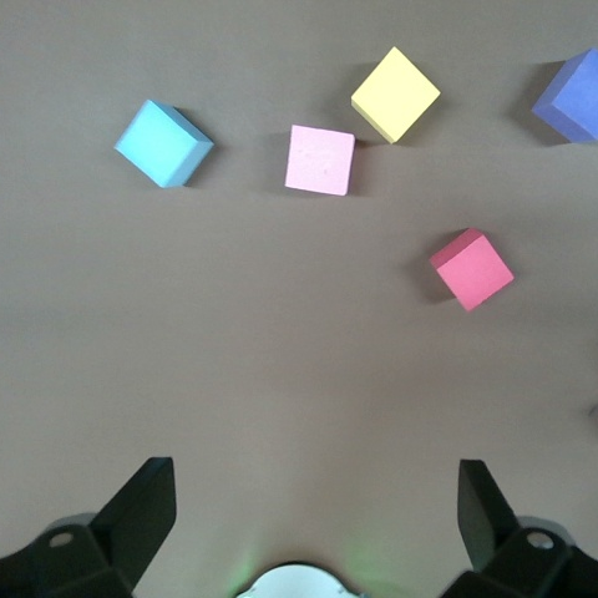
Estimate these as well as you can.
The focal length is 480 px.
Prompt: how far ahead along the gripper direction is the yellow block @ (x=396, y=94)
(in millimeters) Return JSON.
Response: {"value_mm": 313}

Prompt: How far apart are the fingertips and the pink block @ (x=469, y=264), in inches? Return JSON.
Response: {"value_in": 15.0}

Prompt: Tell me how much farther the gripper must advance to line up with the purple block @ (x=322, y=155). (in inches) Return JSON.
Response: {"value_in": 12.9}

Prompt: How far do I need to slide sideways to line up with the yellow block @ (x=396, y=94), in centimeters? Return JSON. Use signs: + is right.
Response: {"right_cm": 5.7}

